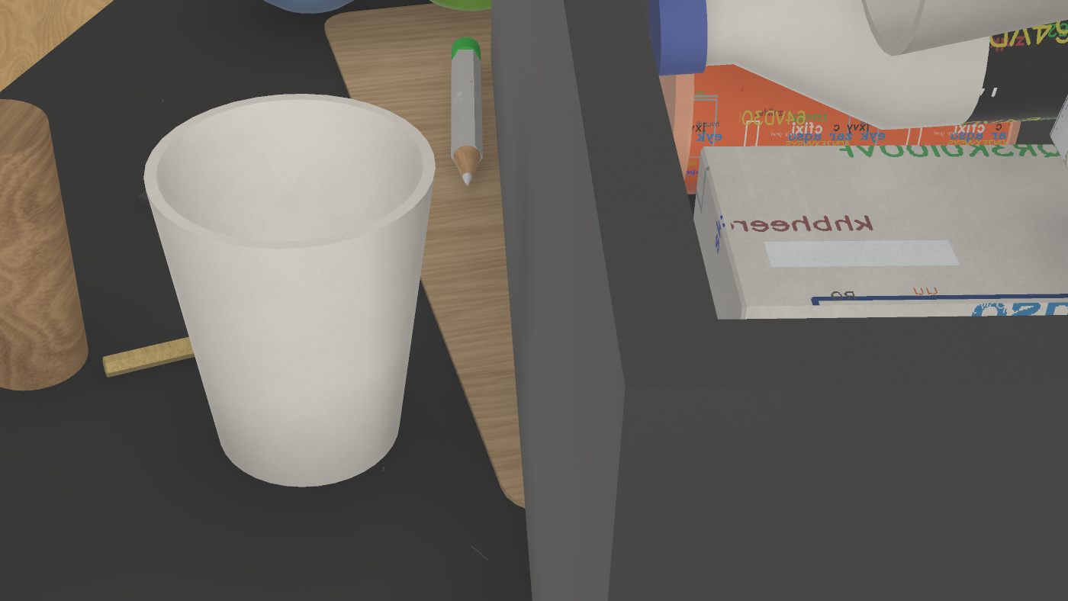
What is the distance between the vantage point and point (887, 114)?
0.453 meters

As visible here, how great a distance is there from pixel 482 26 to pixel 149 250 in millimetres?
187

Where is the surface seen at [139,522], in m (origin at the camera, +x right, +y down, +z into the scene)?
(-0.103, 0.058, 0.422)

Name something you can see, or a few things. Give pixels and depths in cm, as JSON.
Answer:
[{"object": "pencil", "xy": [466, 107], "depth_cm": 57.3}]

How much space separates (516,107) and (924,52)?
112 mm

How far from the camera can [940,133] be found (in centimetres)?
50.6

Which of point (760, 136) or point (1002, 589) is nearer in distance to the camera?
point (1002, 589)

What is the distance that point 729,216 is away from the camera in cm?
36.7

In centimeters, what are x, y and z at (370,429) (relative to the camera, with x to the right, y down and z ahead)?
(-4.3, 3.4, 43.0)

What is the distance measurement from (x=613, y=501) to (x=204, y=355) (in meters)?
0.217

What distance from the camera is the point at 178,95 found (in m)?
0.597

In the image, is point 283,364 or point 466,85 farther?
point 466,85

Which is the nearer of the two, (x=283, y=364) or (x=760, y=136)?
(x=283, y=364)

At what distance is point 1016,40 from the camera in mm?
435

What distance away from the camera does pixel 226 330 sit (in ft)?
1.304

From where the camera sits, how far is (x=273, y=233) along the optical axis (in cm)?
44.6

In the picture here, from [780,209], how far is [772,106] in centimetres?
13.6

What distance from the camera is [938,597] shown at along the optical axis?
0.757 feet
